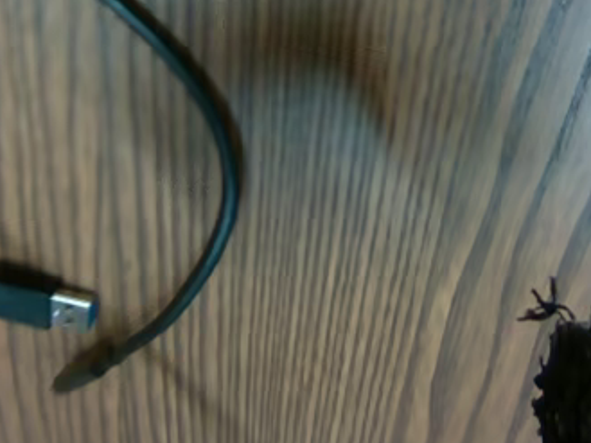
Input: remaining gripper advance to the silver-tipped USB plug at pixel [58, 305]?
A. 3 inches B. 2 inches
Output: A.
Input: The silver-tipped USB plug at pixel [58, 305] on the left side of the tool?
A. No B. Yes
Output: B.
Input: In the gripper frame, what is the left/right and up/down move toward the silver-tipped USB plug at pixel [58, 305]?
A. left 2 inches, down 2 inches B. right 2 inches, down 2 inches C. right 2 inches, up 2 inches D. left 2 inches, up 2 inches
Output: A.
